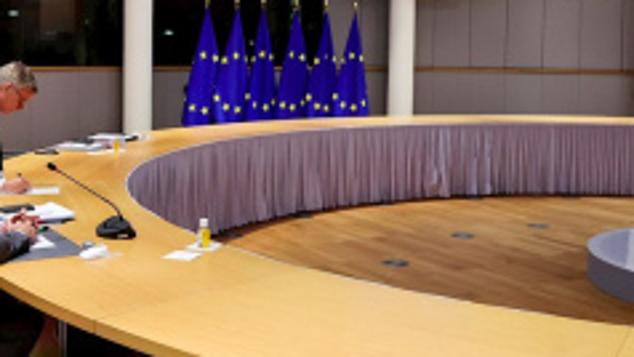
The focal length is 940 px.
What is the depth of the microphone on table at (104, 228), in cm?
343.2
